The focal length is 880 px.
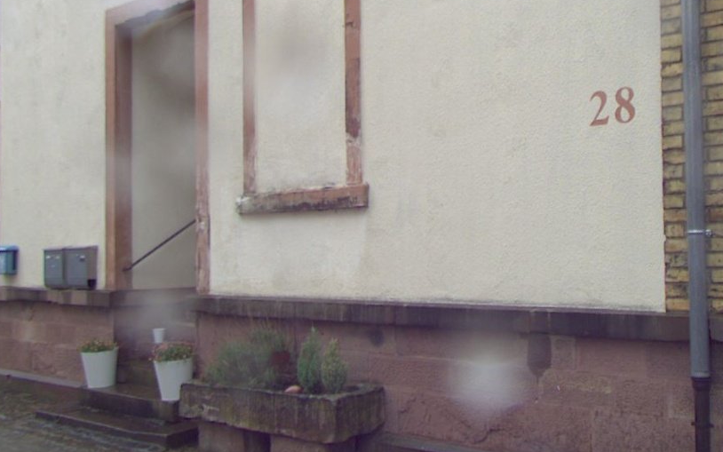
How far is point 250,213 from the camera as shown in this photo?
24.4 feet

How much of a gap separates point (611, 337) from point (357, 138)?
244 centimetres

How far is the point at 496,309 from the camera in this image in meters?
5.66

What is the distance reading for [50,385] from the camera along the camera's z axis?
952 cm

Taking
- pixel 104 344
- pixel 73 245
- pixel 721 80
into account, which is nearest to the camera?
pixel 721 80

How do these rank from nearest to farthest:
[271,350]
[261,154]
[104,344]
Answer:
1. [271,350]
2. [261,154]
3. [104,344]

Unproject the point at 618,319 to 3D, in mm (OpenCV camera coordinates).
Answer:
(1498, 521, 5107)

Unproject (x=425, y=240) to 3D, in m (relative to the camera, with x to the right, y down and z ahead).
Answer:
(0.46, 0.10, 6.21)

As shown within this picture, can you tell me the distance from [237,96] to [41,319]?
3.81 meters

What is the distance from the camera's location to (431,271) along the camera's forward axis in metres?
6.17

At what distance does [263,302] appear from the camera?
23.5 feet

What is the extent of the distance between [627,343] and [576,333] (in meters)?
0.33

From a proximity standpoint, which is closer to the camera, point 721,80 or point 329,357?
point 721,80

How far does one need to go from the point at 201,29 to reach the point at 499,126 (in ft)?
10.9

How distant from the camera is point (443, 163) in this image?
6.11 metres

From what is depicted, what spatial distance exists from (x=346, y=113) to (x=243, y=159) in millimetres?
1222

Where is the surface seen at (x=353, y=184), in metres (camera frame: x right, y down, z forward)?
(-0.06, -0.30, 6.60)

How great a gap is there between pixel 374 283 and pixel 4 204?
5.83m

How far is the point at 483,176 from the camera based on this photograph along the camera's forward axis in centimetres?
587

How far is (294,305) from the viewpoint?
22.7ft

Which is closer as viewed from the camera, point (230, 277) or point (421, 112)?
point (421, 112)

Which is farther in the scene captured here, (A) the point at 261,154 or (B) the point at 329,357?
(A) the point at 261,154

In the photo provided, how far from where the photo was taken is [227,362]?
6670mm
